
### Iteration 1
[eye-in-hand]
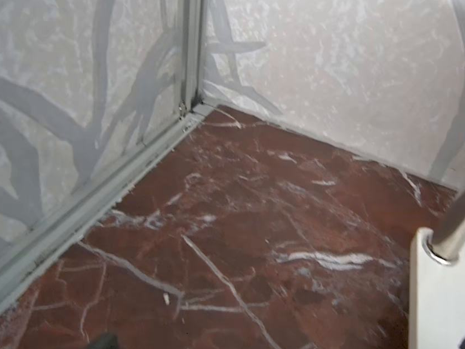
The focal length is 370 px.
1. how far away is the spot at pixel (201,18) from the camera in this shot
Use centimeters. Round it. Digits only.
53

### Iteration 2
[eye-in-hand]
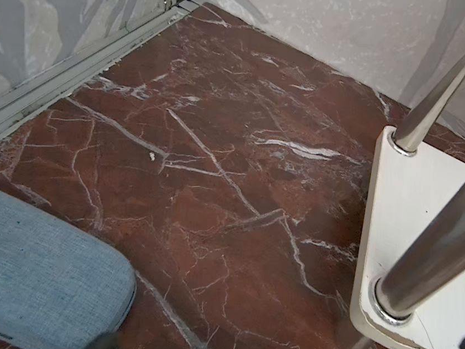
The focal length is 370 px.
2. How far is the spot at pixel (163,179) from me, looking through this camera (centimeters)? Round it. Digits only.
34
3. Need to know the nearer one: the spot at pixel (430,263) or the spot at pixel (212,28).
spot at pixel (430,263)
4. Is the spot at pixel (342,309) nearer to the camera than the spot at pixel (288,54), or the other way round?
spot at pixel (342,309)

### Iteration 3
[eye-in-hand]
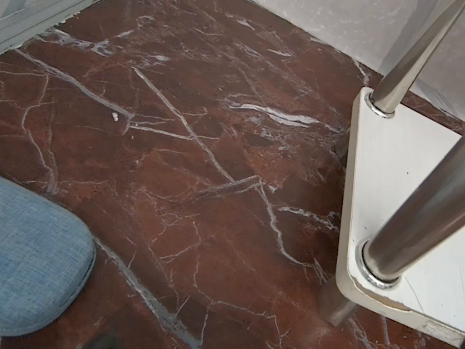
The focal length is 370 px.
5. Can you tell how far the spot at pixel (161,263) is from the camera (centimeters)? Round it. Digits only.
26

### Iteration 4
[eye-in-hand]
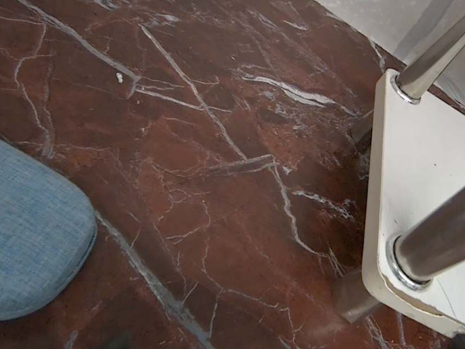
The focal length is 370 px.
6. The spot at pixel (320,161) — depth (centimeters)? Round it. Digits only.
31

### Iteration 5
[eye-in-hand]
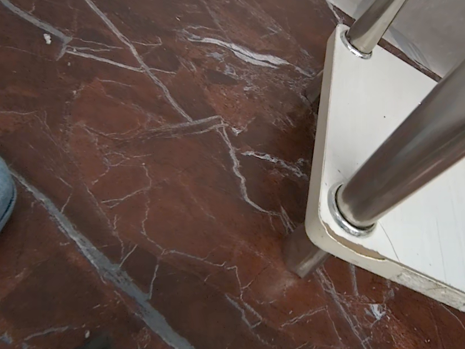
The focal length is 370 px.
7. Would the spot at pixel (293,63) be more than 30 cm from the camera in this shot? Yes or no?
Yes

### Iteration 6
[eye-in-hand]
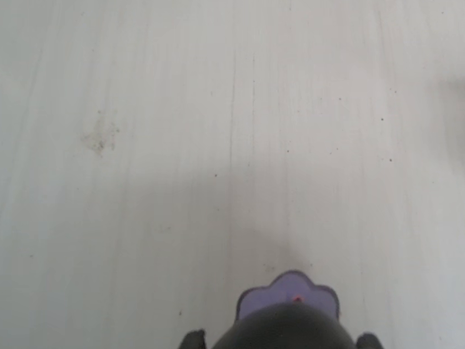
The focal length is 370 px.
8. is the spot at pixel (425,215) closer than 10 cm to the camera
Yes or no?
No
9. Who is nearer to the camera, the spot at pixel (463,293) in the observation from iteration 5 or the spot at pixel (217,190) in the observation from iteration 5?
spot at pixel (463,293) in the observation from iteration 5
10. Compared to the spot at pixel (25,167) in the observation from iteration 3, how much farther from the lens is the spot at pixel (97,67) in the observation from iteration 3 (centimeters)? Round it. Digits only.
7
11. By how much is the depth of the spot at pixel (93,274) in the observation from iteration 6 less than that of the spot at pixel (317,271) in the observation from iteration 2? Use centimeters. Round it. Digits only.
12
